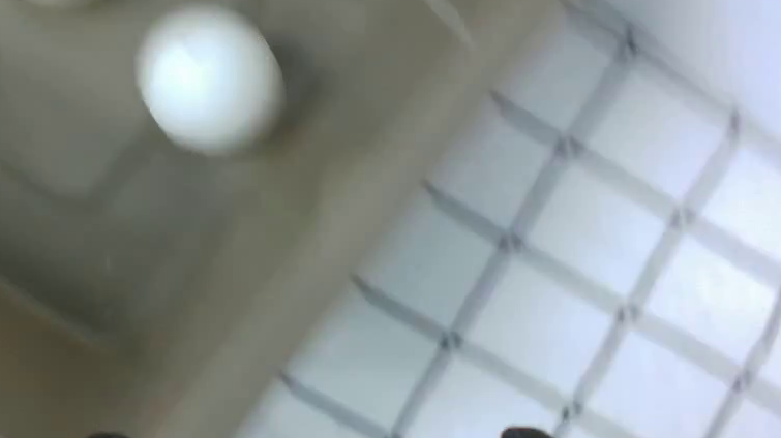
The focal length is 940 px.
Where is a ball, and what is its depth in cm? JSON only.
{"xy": [208, 68], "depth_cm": 25.9}
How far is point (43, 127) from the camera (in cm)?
28.4
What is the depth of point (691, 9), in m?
0.314
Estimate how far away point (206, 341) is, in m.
0.229
